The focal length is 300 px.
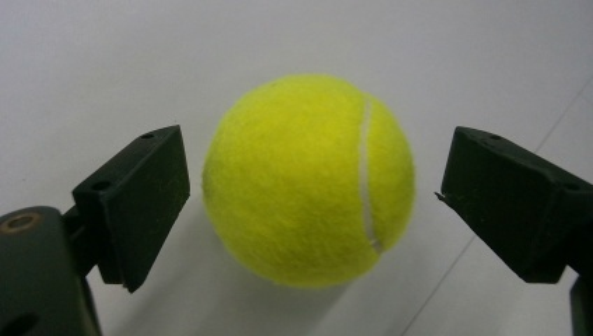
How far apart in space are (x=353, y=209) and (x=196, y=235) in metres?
0.073

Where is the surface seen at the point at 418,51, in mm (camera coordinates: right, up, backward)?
(67, 64, -165)

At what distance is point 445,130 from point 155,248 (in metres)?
0.140

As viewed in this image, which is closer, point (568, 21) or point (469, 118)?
point (469, 118)

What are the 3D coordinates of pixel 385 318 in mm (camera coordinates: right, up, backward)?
(36, -60, -121)

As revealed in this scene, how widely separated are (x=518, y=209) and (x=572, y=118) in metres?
0.149

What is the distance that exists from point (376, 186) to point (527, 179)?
34mm

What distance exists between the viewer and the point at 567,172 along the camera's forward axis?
0.067m

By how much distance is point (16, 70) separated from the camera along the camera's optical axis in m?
0.124

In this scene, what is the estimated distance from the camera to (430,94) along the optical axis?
15.8 cm

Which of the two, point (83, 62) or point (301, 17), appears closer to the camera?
point (83, 62)

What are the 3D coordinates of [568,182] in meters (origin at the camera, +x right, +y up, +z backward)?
(0.058, -0.003, -0.064)

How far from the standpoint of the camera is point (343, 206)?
0.069 meters

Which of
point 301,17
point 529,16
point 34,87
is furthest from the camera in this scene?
point 529,16

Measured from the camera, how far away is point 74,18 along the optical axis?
5.31 inches

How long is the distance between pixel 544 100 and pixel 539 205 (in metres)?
0.144

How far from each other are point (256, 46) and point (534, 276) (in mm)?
136

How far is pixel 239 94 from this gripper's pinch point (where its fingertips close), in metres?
0.052

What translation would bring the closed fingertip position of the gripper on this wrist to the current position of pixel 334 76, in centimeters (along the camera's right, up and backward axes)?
(1.4, 4.1, -4.2)

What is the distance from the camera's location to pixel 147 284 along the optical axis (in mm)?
110

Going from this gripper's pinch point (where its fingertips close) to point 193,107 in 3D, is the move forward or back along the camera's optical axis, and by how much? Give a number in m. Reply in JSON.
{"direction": "forward", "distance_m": 0.025}

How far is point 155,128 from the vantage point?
12.7cm

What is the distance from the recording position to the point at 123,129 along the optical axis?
125mm

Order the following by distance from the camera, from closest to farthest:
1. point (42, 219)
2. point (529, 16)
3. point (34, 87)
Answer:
point (42, 219), point (34, 87), point (529, 16)

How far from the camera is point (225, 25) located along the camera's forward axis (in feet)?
0.484

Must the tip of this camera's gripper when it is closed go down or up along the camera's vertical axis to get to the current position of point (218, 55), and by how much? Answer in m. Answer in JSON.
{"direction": "up", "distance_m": 0.048}

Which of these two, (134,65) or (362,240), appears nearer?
(362,240)
